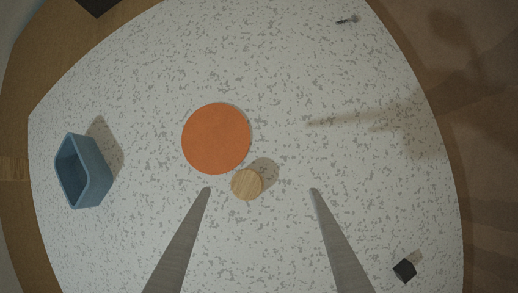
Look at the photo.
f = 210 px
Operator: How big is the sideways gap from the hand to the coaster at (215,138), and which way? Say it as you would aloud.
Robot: two inches to the left
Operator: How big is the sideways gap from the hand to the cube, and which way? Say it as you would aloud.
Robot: eight inches to the right
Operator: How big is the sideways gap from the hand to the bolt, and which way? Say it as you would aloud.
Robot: six inches to the right
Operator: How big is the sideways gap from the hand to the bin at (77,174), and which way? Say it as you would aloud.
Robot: fourteen inches to the left
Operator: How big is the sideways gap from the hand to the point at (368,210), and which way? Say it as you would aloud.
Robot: six inches to the right
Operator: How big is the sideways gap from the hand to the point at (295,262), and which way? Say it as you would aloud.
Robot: two inches to the right
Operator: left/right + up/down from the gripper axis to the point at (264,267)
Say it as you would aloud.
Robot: zero inches to the right, six inches down
